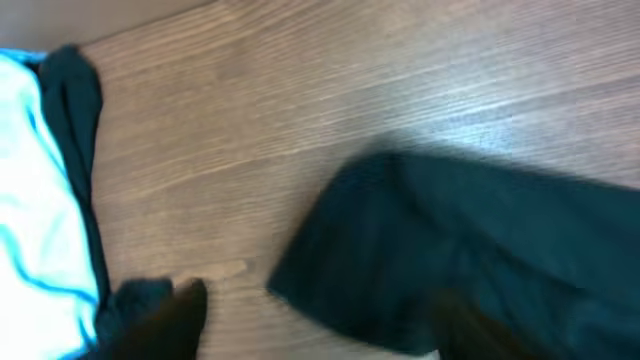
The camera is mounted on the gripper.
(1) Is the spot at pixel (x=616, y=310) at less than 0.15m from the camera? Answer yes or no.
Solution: no
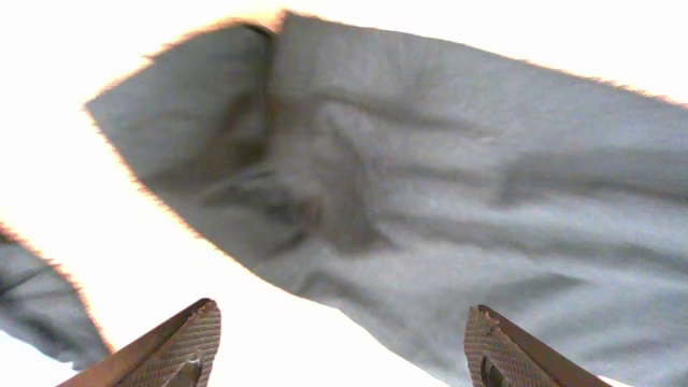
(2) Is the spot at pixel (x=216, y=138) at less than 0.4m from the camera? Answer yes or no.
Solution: yes
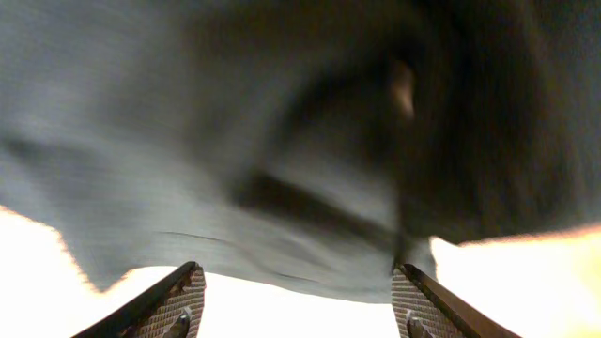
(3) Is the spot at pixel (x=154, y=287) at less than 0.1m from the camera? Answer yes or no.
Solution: yes
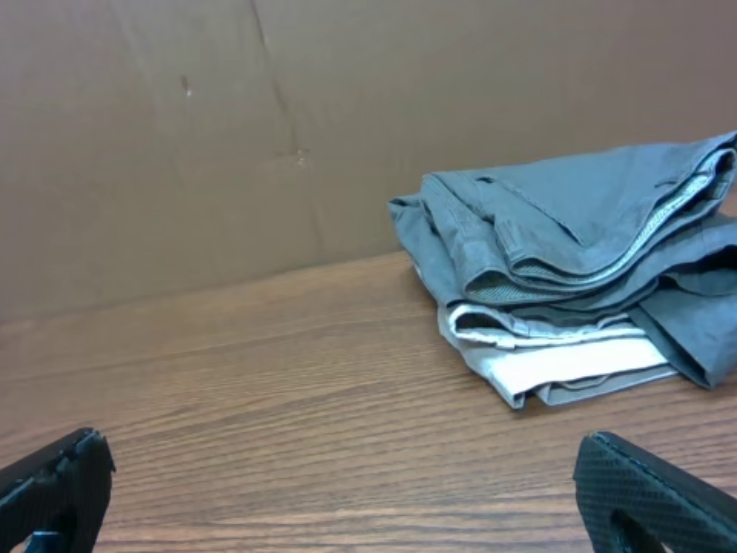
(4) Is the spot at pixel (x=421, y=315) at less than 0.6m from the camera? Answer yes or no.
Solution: yes
